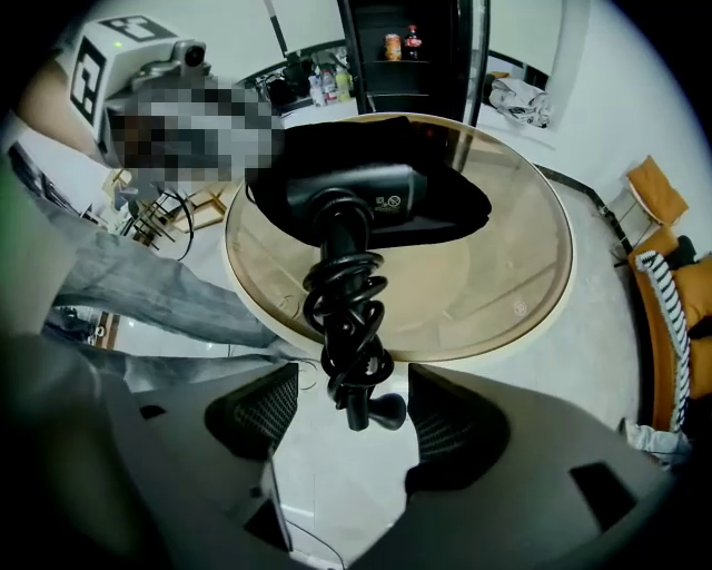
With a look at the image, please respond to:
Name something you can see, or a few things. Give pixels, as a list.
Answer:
- small label (389, 200)
- plug (376, 411)
- hair dryer (353, 192)
- cord (344, 317)

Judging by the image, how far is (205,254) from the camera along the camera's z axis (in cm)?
86.3

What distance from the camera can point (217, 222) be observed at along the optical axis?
94.4cm

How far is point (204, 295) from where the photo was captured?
300 millimetres

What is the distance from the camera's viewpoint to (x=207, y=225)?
96.7 centimetres

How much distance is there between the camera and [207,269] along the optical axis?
0.81m

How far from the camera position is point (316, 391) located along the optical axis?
0.47 metres
